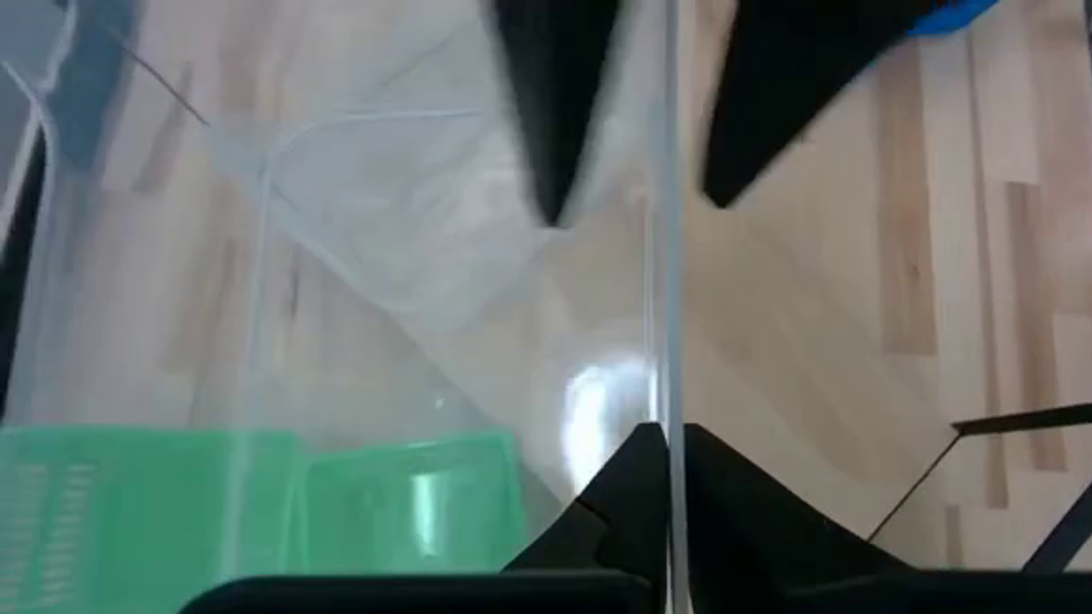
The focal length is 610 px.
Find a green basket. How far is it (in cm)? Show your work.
Location: (412, 511)
Opposite edges: (301, 508), (520, 501)
Size in the image = sqrt((520 - 301)^2 + (508 - 501)^2) = 219 px
Real size ≈ 11.8 cm
Distance from the camera = focal length * real size / size in the image = 610 * 11.8 / 219 = 32.9 cm
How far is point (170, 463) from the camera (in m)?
0.344
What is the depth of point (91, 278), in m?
0.389
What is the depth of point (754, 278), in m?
0.377
